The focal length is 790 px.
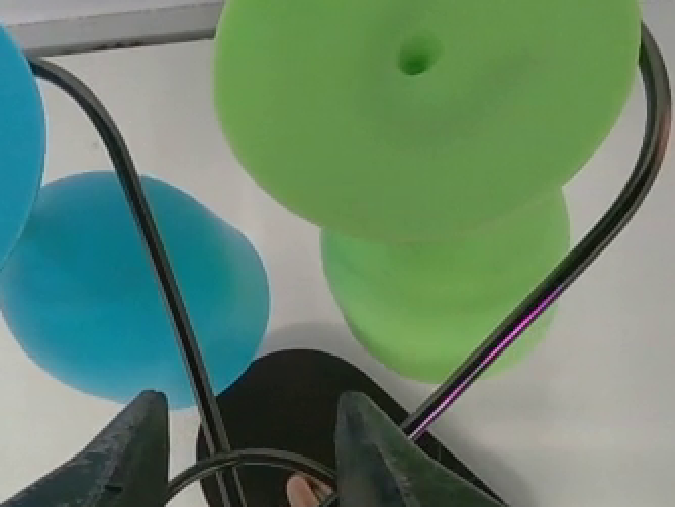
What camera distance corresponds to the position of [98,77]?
1.773 ft

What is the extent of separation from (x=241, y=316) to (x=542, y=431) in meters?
0.238

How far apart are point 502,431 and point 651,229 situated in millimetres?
150

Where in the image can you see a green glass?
(427, 43)

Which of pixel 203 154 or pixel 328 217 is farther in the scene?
pixel 203 154

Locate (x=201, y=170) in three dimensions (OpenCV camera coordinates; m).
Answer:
(-0.090, -0.054, 0.517)

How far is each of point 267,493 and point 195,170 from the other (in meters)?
0.213

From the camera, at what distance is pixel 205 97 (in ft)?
1.743

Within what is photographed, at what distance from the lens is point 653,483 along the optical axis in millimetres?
447

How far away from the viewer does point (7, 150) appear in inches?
6.11

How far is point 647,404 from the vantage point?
45.9cm

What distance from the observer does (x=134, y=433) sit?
11.3cm

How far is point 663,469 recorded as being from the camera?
17.68 inches

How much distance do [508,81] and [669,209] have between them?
14.95 inches

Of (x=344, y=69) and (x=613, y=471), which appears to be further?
(x=613, y=471)

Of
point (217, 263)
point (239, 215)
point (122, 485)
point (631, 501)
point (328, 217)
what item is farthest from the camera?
point (239, 215)

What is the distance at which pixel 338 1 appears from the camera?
15.7 centimetres

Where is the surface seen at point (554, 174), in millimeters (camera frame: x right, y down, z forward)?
(38, -14, 146)
